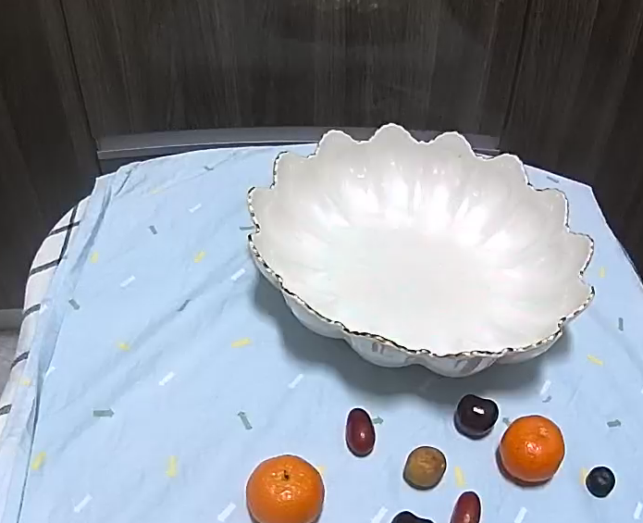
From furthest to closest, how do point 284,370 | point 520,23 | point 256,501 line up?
point 520,23 → point 284,370 → point 256,501

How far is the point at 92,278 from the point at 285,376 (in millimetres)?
199

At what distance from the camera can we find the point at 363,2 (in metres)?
0.665

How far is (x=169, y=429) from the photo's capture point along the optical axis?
0.369 m

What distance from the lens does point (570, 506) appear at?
1.110 ft

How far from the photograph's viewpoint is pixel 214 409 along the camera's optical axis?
38.5 centimetres

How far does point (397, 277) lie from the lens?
0.490 meters

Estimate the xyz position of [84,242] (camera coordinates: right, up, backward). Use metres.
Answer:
(-0.217, 0.023, -0.497)

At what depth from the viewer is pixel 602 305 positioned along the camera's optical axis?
48.2cm

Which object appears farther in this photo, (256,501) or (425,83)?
(425,83)

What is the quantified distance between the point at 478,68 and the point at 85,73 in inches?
20.55

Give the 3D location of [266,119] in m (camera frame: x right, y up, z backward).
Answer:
(-0.071, 0.198, -0.772)

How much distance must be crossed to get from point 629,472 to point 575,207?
1.022 ft

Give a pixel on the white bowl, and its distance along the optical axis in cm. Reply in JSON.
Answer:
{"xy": [416, 264], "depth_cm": 50.4}

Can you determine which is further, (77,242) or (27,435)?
(77,242)

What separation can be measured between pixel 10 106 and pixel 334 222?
0.517 meters

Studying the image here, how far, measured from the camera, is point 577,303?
0.404m

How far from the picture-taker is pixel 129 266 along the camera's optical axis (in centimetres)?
48.9

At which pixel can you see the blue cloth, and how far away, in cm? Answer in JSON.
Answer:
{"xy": [162, 393], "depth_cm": 39.1}
